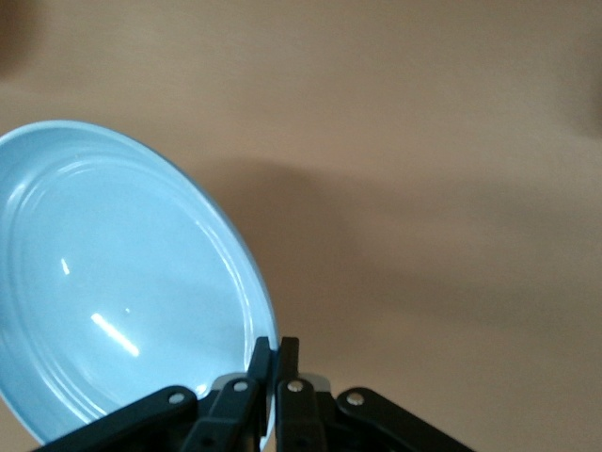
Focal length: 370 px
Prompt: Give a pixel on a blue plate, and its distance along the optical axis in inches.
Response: 122,282, 6 inches

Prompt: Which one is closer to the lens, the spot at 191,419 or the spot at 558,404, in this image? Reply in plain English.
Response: Between the spot at 191,419 and the spot at 558,404, the one closer to the camera is the spot at 191,419.

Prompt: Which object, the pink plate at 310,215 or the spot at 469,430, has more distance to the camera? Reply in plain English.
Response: I can't see the pink plate here.

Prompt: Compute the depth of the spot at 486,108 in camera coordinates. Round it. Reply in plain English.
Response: The z-distance from the camera to the spot at 486,108 is 11 inches.

